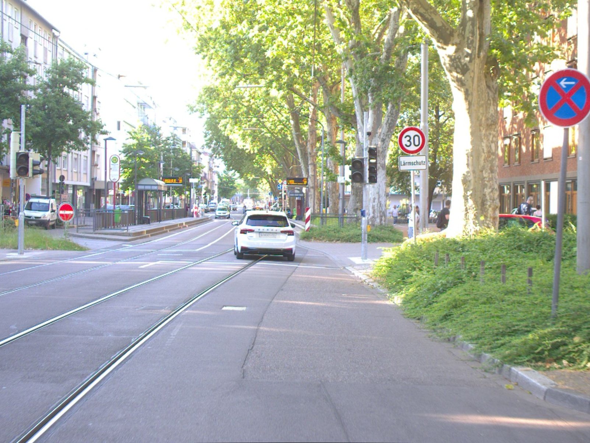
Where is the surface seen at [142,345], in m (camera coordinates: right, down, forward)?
(-1.67, 1.35, 13.81)

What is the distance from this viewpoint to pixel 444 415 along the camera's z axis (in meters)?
9.72

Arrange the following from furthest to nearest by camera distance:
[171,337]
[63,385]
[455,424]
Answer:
1. [171,337]
2. [63,385]
3. [455,424]

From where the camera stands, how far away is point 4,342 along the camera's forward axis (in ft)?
45.0

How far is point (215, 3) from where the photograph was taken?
32557 mm

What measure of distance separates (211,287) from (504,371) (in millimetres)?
11463

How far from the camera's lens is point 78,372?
37.8 ft

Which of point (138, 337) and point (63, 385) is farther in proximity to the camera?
point (138, 337)

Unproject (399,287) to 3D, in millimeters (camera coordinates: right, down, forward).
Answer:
(2045, 1288, 24794)

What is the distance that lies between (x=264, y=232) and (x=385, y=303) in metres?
14.9

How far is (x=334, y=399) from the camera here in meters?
10.5

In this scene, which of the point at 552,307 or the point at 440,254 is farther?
the point at 440,254

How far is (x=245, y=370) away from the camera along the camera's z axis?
11.9 m

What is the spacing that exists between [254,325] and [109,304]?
3.62 metres

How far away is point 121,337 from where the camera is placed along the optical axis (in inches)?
569

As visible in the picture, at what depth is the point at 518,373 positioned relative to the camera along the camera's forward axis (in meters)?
12.0

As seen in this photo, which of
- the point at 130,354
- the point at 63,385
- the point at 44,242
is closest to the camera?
the point at 63,385

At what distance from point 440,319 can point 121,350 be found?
214 inches

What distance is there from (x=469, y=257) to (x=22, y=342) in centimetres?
865

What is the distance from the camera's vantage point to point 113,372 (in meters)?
11.7

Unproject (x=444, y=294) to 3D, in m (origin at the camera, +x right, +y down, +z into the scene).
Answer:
(2.22, 1.08, 18.78)

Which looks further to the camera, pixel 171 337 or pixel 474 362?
pixel 171 337

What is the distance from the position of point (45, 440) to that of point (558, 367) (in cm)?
553
